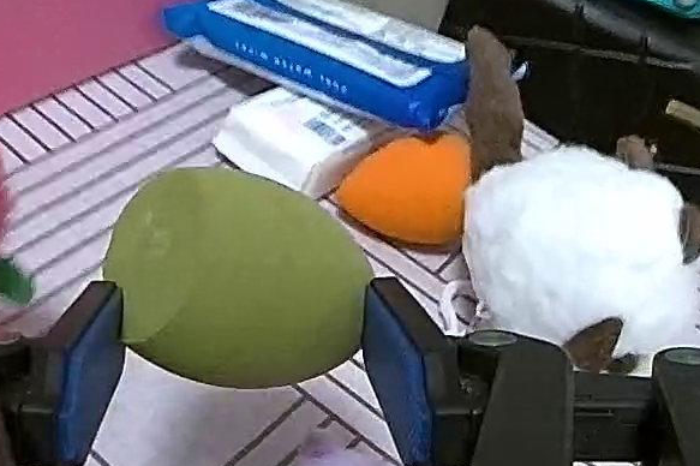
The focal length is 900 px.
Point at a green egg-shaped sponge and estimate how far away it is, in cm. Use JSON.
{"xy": [243, 285], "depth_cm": 14.5}
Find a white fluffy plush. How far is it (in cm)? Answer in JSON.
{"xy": [569, 242], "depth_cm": 23.2}
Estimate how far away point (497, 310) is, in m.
0.24
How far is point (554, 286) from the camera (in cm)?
23.0
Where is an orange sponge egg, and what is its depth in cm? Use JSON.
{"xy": [404, 192], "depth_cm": 29.2}
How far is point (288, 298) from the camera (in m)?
0.15
